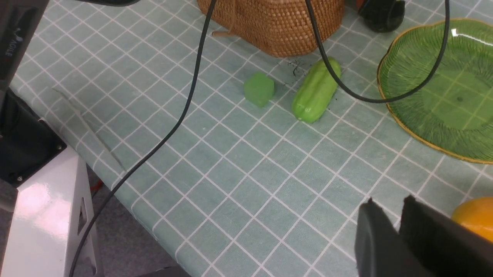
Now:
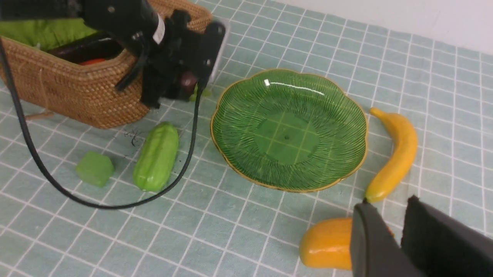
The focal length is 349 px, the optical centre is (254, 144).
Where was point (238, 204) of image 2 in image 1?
[389, 156]
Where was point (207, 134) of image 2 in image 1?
[369, 78]
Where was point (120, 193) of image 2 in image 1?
[276, 116]
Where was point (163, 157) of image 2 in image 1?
[324, 91]
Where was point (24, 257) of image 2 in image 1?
[191, 150]
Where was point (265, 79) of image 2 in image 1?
[453, 29]
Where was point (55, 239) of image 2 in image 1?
[217, 142]
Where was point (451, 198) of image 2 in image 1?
out of view
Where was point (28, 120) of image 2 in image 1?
[209, 35]
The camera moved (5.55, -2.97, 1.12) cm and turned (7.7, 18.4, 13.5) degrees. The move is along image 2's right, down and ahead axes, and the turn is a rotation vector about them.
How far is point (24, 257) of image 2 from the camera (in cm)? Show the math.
Match in image 1: (191, 150)
Lens distortion: small
Without the rotation = (191, 150) rotated by (-7.7, -18.4, -13.5) degrees = (72, 232)
Disparity in x = 72 - 24 = 48 px
Pixels from centre = 72 - 254 = -182 px
Depth = (focal length * move right - pixels from centre * move ahead) / disparity = (349 * 5.55 - (-182) * 1.12) / 48 = (1936.95 - (-203.84)) / 48 = 2140.79 / 48 = 44.6 cm
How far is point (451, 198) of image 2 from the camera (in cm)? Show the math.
Match in image 1: out of view, so can't triangulate
Estimated depth ~ 53.5 cm
